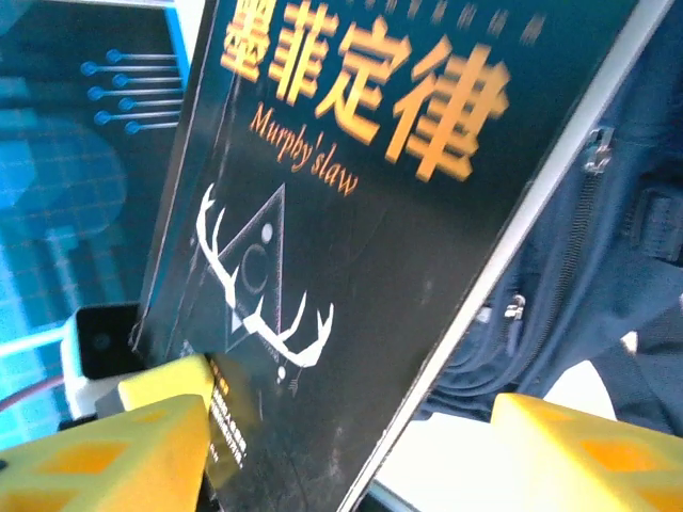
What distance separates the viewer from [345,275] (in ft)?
0.360

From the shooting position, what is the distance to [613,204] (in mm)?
173

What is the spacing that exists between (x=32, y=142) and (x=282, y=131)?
25.67 inches

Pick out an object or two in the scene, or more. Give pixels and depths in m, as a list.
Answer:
- cover [342,213]: 0.109 m
- bag [630,213]: 0.171 m

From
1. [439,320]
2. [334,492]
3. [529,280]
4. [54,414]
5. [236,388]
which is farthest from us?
[54,414]

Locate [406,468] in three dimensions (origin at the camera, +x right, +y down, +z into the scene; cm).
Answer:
(6.4, 21.1, 42.0)

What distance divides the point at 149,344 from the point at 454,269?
0.619 ft

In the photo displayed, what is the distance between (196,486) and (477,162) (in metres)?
0.089

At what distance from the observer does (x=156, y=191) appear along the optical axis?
2.269 ft

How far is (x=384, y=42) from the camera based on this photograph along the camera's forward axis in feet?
0.314

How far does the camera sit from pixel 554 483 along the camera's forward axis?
0.068m

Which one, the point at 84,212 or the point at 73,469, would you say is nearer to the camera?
the point at 73,469

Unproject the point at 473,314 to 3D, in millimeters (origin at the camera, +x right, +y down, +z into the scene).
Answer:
(27, 11, 86)

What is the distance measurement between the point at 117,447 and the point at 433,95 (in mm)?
88

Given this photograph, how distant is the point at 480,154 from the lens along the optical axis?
0.263ft

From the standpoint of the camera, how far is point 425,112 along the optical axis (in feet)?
0.292

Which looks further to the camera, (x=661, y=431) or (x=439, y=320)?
(x=661, y=431)

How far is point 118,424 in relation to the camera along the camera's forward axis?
76mm
